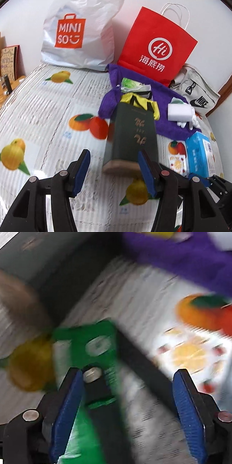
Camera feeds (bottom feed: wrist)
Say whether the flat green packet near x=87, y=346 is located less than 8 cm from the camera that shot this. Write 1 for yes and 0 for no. 0
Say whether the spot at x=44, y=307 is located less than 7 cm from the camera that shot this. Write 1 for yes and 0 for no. 0
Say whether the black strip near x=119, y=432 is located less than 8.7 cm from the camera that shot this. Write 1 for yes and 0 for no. 0
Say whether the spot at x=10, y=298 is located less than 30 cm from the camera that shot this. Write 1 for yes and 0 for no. 1
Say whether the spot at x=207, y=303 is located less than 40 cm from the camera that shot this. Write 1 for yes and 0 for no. 1
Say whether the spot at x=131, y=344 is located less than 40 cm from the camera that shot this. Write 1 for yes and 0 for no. 1
